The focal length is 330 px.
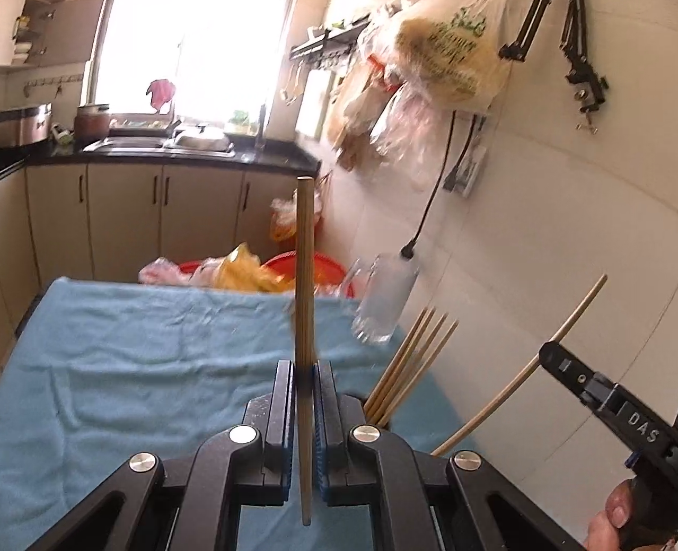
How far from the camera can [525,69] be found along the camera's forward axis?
469 millimetres

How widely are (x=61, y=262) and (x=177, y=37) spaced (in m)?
1.433

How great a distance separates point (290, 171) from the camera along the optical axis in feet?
4.683

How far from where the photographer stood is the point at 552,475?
15.23 inches

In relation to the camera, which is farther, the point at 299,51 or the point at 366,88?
the point at 299,51

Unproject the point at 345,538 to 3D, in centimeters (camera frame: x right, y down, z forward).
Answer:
(1.6, 28.3, 27.0)

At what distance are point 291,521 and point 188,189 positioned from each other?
4.469 feet

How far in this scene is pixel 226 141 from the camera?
143.4cm

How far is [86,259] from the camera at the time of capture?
4.094 ft

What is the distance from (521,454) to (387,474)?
582 millimetres

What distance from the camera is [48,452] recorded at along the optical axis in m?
0.214

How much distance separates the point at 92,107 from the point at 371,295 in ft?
5.586

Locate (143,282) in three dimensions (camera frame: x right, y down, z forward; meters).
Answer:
(-0.555, 0.017, 0.813)

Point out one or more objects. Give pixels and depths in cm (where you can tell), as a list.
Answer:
- tiled wall (572, 223): 42.7 cm
- desk (95, 383): 32.5 cm
- glass mug (384, 297)
- red basin (329, 266): 103.1 cm

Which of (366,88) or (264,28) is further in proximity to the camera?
(264,28)

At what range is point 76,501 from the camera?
0.188 m

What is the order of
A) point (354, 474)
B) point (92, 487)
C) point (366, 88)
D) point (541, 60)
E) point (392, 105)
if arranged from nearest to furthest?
1. point (354, 474)
2. point (92, 487)
3. point (541, 60)
4. point (392, 105)
5. point (366, 88)

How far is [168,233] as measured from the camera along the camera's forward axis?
136.0cm
